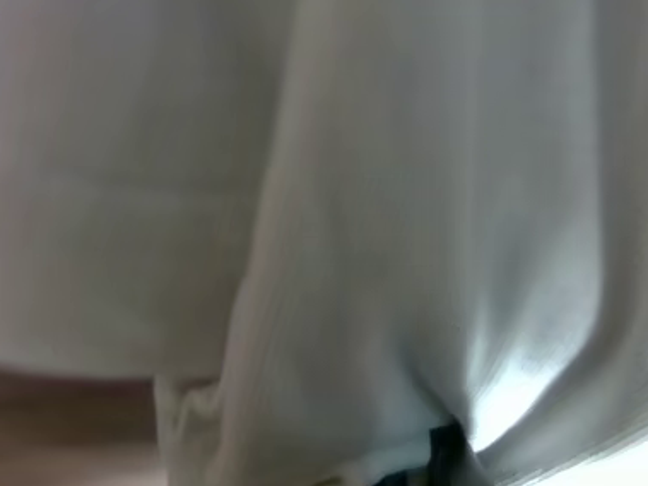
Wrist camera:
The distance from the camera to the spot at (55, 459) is 3.3 inches.
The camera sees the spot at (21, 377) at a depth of 3.1 inches.
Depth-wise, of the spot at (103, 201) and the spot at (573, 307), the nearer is the spot at (103, 201).
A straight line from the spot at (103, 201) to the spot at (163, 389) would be 1.1 inches long.
